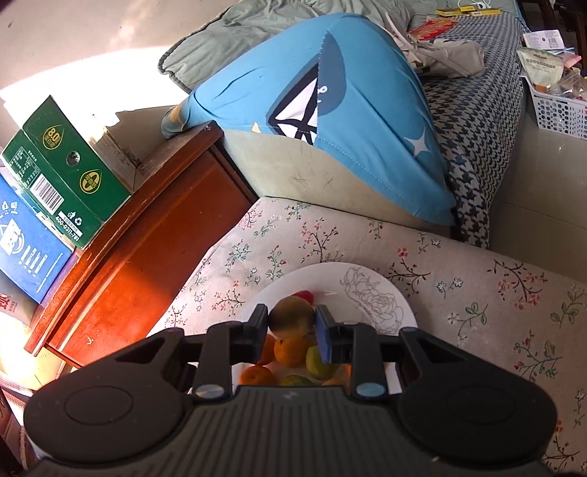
1. What depth does the camera see the surface at column 303, row 308 at? Roughly is fine. Answer in a sentence.
The surface at column 303, row 308 sits 14 cm from the camera.
2. Which is farther from the spot the photo was taken from, the surface at column 385, row 148 or the surface at column 122, row 218? Answer in a sentence.
Of the surface at column 385, row 148 and the surface at column 122, row 218, the one with the larger depth is the surface at column 122, row 218.
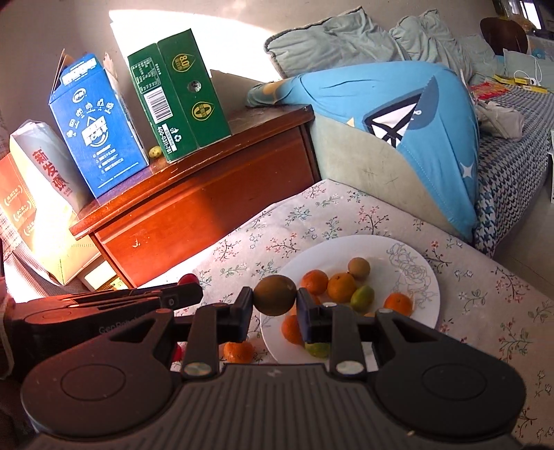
3. What depth does the camera see the surface at column 258, row 72 at? Roughly is fine. Answer in a sentence.
The surface at column 258, row 72 sits 73 cm from the camera.
4. Which is farther from the spot the photo was taken from, the surface at column 218, row 275 or the surface at column 461, row 185? Answer in a sentence.
Of the surface at column 218, row 275 and the surface at column 461, row 185, the one with the larger depth is the surface at column 218, row 275.
